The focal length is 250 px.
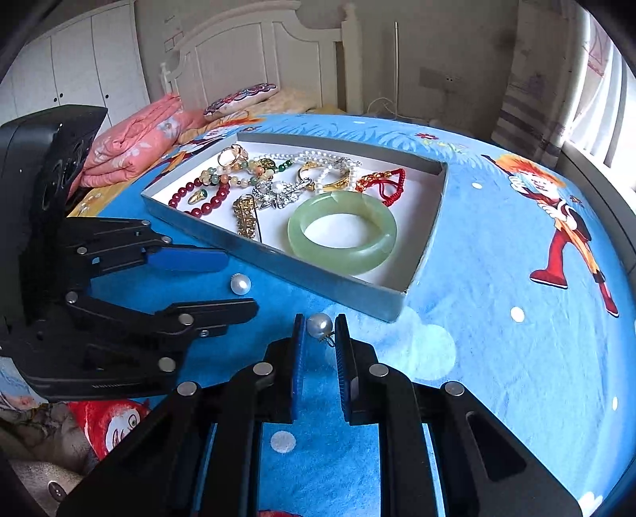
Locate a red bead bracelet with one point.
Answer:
(207,197)

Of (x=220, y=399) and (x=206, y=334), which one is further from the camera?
(x=206, y=334)

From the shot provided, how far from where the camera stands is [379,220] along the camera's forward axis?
0.584 ft

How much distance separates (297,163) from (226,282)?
178 mm

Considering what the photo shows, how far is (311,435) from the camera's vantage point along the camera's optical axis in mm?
100

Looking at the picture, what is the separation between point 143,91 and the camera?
1375 mm

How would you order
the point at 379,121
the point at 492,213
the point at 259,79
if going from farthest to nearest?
the point at 259,79 → the point at 379,121 → the point at 492,213

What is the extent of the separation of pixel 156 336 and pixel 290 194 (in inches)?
6.81

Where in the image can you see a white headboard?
(258, 52)

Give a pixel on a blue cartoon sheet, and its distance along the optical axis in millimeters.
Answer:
(497, 318), 130 millimeters

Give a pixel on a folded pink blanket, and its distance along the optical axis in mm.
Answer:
(135, 139), 773 mm

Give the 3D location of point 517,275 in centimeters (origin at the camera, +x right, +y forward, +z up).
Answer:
(15.9, 15.0, -1.0)

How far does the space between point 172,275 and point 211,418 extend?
6.05 inches

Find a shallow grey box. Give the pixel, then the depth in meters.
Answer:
[342,284], 0.132 meters

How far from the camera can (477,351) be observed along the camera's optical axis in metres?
0.12

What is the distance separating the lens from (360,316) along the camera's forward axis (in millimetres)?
144

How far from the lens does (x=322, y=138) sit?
0.26 m

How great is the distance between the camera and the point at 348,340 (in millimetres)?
95

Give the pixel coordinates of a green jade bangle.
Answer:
(343, 233)

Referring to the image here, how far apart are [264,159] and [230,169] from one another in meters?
0.04

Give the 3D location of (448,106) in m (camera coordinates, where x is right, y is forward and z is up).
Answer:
(0.571, 0.813, 0.695)

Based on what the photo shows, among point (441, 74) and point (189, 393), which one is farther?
point (441, 74)

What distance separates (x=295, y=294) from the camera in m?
0.16
